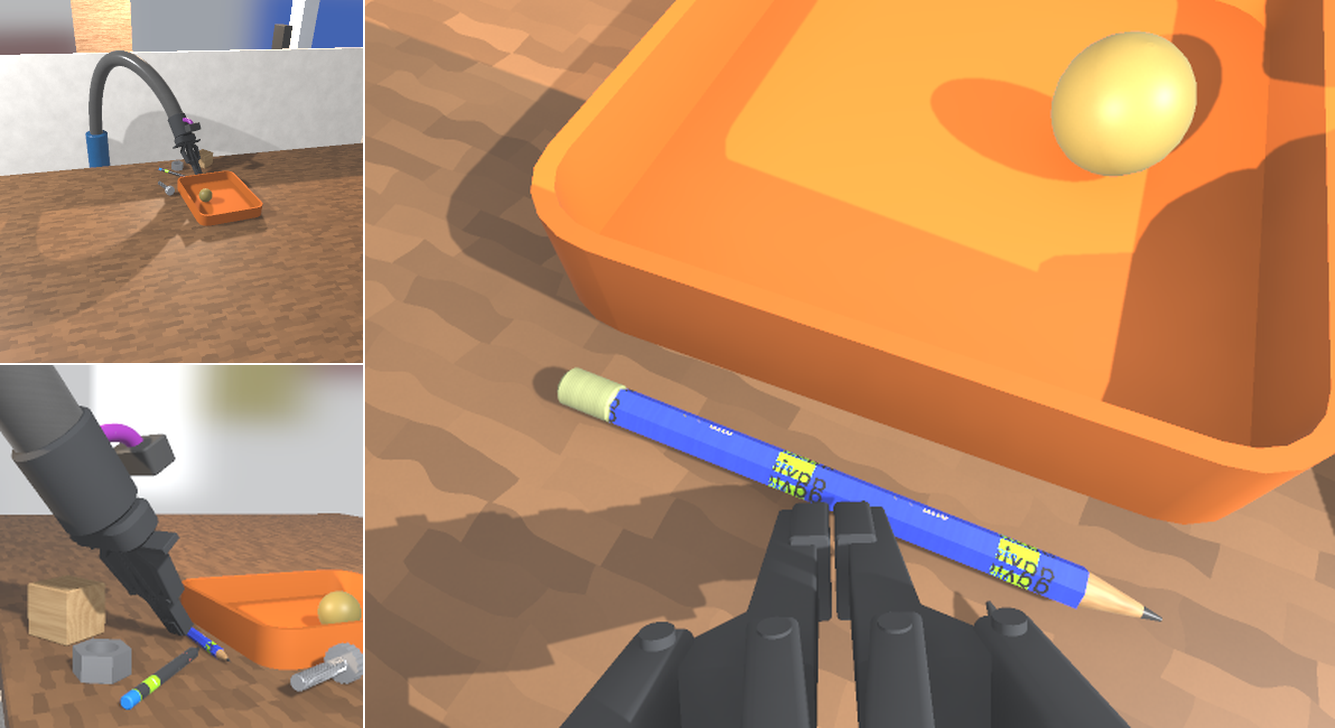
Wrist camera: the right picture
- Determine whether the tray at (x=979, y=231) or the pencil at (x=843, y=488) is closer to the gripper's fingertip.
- the pencil
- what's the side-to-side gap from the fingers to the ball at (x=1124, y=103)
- right 3.1 inches
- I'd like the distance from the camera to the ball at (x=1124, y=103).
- approximately 7.1 inches
